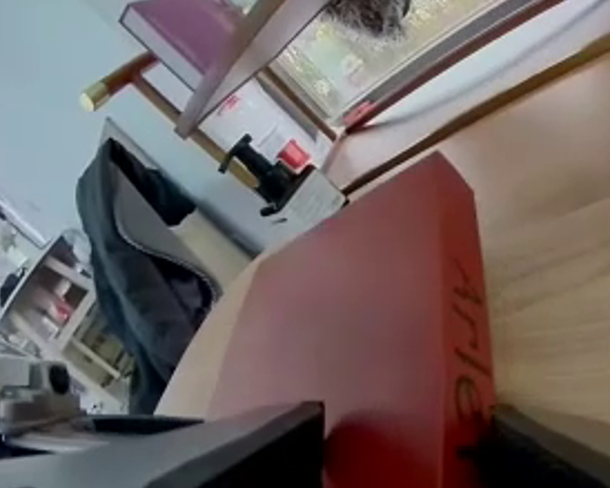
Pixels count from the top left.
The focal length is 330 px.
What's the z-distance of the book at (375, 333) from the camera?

Roughly 10.9 cm.

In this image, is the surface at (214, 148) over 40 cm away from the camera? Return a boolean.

True

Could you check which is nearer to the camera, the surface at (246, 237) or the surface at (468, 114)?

The surface at (468, 114).

